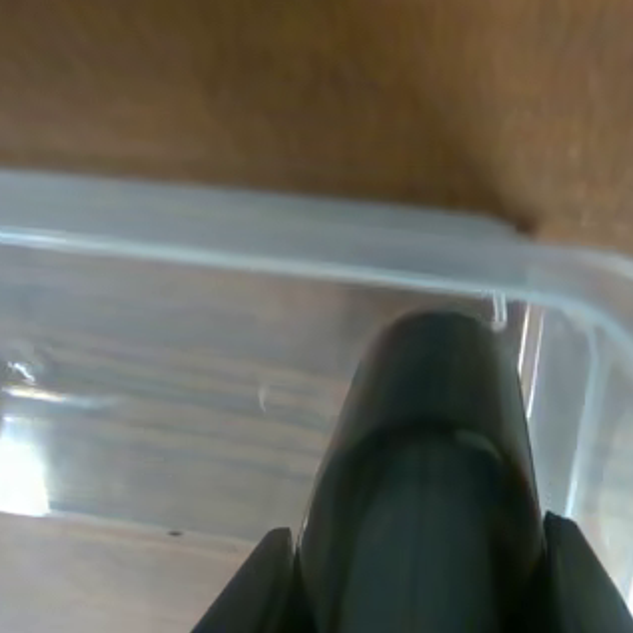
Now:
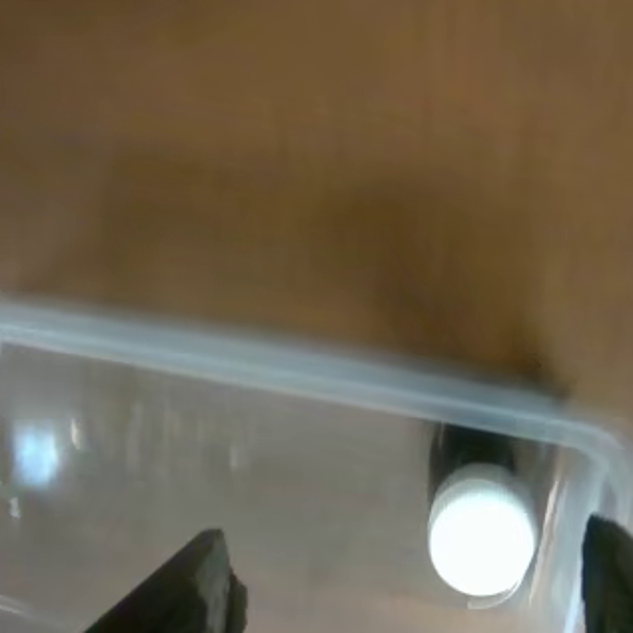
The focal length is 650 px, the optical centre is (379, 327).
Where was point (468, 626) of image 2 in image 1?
hidden
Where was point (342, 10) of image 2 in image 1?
out of view
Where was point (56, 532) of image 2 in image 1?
out of view
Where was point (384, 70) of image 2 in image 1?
out of view
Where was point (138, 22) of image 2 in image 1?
out of view
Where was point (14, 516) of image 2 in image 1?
out of view
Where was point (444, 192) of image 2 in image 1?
out of view
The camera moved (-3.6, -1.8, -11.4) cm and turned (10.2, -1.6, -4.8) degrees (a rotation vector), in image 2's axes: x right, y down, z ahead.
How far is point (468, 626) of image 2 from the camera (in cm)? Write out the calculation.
Match in image 1: hidden, so can't triangulate
Depth ≈ 30.5 cm
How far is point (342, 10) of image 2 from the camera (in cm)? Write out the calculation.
Match in image 1: out of view, so can't triangulate
Depth ≈ 28.1 cm
